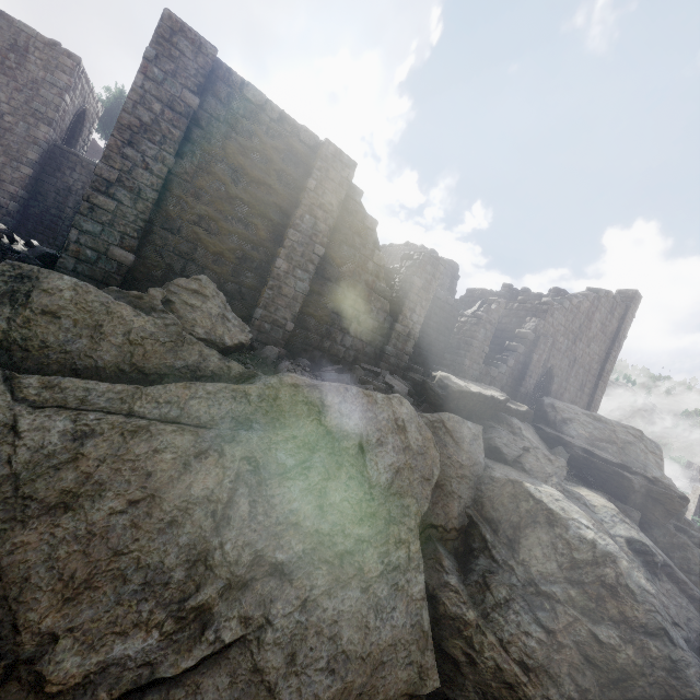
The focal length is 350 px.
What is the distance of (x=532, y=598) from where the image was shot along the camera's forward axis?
780cm

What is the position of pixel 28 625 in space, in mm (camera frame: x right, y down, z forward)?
(-4256, 3647, 4641)

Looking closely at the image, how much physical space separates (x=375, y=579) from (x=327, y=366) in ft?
23.8

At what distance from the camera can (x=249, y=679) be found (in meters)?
5.48

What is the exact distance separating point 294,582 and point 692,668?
7.87 meters

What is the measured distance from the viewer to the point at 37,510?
507 cm

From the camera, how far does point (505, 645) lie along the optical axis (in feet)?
23.4

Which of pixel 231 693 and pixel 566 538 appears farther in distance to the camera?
pixel 566 538

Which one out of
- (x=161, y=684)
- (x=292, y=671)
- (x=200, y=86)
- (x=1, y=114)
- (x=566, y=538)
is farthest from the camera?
(x=1, y=114)

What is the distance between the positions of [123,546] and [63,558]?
2.32ft

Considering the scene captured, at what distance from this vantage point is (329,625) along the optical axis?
20.3 ft

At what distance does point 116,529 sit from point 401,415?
234 inches

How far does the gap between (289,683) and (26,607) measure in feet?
13.1

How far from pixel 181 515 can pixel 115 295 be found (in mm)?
4725

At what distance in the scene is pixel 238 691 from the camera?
211 inches

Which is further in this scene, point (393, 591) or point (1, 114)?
point (1, 114)

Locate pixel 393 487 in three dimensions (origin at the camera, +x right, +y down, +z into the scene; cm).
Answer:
(96, 305, 779)

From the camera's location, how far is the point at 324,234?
11383 mm

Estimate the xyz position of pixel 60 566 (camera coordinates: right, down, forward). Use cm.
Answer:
(-409, 305, 495)

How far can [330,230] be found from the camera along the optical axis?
11.5 metres

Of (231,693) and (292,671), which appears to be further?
(292,671)

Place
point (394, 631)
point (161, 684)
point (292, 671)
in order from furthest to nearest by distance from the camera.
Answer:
point (394, 631) → point (292, 671) → point (161, 684)

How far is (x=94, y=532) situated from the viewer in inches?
207
